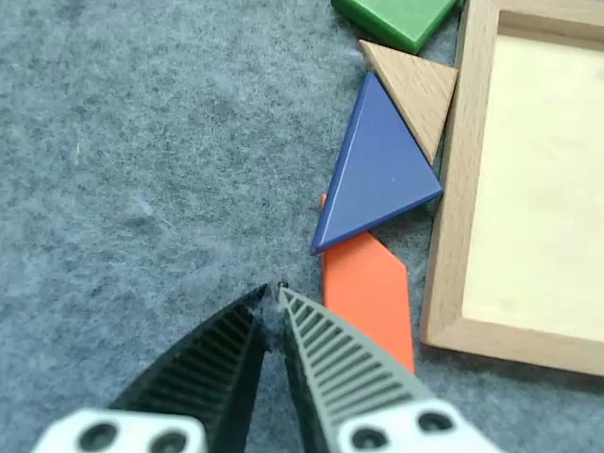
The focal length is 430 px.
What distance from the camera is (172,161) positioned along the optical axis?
0.141m

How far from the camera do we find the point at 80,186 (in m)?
0.140

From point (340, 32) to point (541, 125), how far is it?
74 millimetres

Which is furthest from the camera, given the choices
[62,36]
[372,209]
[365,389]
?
[62,36]

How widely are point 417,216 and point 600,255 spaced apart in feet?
0.190

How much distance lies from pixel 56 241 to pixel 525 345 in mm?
148

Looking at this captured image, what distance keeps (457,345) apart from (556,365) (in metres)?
0.029

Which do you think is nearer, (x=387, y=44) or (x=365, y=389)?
(x=365, y=389)

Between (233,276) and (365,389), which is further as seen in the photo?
(233,276)

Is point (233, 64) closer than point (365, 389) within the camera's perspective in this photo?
No

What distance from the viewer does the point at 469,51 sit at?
137mm

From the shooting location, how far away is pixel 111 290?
0.136m

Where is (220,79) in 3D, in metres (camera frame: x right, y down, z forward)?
(-0.027, -0.050, 0.144)

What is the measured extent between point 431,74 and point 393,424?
107mm

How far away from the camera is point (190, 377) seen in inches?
3.58

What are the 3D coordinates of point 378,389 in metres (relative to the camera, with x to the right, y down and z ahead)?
(0.015, 0.032, 0.085)

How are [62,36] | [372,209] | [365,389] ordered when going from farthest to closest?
1. [62,36]
2. [372,209]
3. [365,389]

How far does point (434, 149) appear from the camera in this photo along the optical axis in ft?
0.439

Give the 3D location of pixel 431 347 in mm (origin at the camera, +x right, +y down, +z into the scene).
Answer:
(41, 37, 133)

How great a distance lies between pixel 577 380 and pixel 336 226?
0.293 ft

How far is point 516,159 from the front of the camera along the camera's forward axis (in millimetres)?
139

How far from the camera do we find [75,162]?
141 millimetres

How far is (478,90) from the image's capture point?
0.448ft
